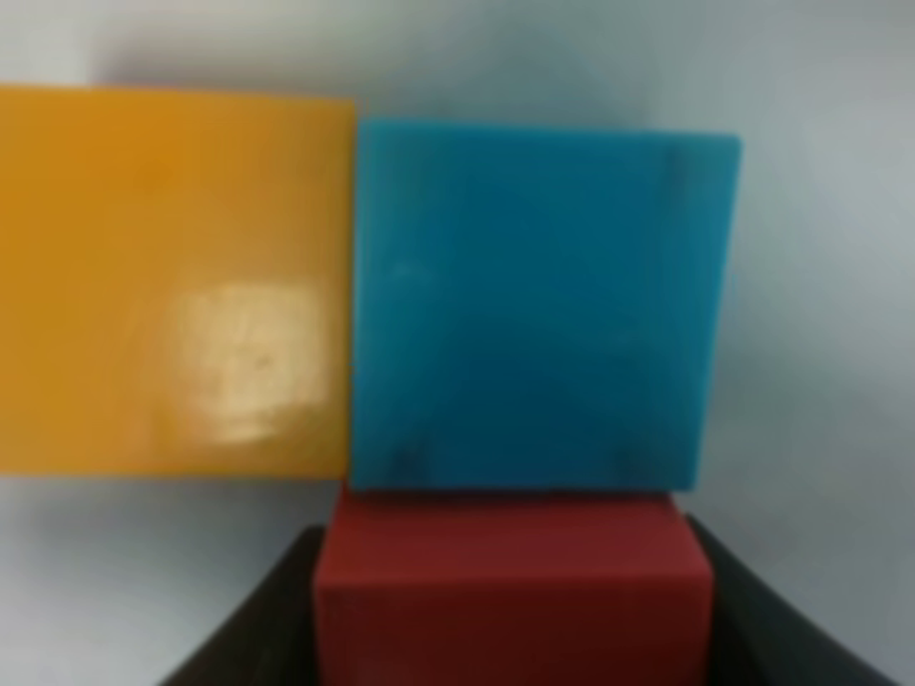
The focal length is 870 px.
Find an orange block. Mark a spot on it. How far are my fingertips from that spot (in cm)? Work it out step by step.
Where the fingertips would meet: at (478, 561), depth ≈ 12.0 cm
Orange block: at (176, 227), depth ≈ 9.7 cm
Ahead = object depth − fingertip depth = 9.7 − 12.0 = -2.3 cm
Right of the fingertips ≈ -3.4 cm
Down from the fingertips ≈ -4.3 cm
Straight-line distance = √(ahead² + right² + down²) = √((-2.3)² + (-3.4)² + (-4.3)²) = 5.9 cm
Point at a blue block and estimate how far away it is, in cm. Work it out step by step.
Pixel: (538, 265)
Opposite edges: (536, 490), (549, 130)
Span in pixels = √((549 − 536)² + (490 − 130)²) = 360 px
True span ≈ 4.1 cm
Distance from the camera = focal length × true span / span in pixels = 870 × 4.1 / 360 = 9.9 cm
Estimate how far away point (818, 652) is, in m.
0.097
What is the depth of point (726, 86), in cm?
12.7
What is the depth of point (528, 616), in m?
0.098
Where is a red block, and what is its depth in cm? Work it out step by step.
Pixel: (443, 592)
Opposite edges: (315, 590), (711, 590)
Span in pixels = 711 − 315 = 396 px
True span ≈ 4.4 cm
Distance from the camera = focal length × true span / span in pixels = 870 × 4.4 / 396 = 9.7 cm
